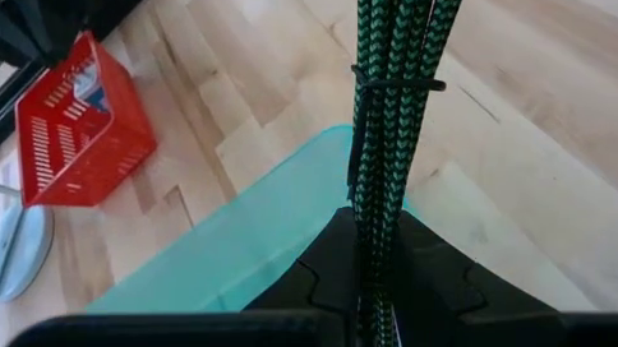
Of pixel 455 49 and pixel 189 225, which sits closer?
pixel 455 49

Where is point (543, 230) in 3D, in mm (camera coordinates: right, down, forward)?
(118, 29, 201)

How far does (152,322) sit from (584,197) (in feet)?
0.717

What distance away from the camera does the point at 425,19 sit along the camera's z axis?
0.256 ft

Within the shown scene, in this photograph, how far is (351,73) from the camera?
29.9cm

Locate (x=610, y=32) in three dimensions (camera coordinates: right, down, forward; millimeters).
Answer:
(168, -78, 214)

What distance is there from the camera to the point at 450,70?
10.17 inches

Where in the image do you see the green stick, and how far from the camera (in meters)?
(399, 93), 0.084 meters

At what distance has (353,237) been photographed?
0.087 meters

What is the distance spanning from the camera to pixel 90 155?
13.64 inches

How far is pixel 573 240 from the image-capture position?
0.192m

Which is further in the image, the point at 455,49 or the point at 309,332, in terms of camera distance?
the point at 455,49

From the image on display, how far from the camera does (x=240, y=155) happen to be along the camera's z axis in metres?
0.327

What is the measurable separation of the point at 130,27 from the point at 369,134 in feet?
1.600

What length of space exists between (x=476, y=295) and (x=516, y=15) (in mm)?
244

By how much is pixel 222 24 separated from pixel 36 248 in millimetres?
276

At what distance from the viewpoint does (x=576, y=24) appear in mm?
226

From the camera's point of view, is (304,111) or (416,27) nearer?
(416,27)
